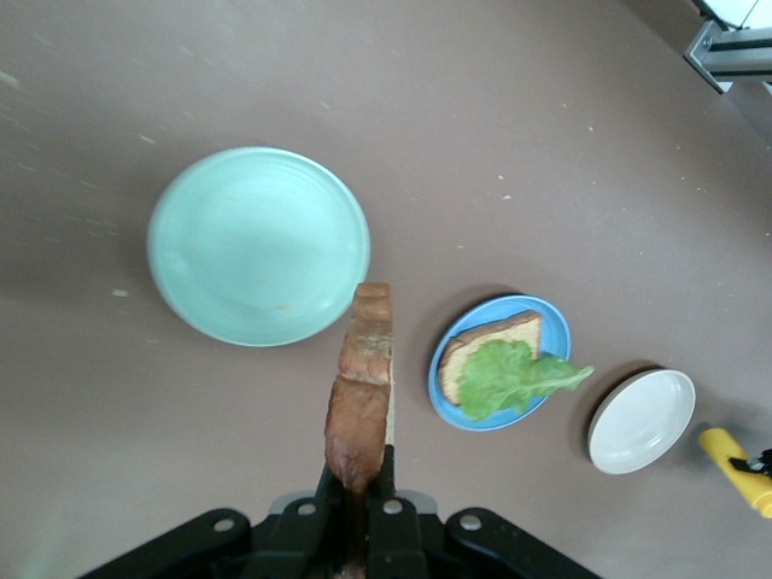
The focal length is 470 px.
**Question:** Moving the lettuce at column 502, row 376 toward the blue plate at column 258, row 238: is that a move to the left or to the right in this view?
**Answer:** Left.

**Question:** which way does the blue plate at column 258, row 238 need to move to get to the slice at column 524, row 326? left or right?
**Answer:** Right.

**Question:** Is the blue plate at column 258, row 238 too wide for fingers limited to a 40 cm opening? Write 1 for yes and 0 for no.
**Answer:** 0

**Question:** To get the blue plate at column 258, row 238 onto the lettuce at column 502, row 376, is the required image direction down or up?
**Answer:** Down.

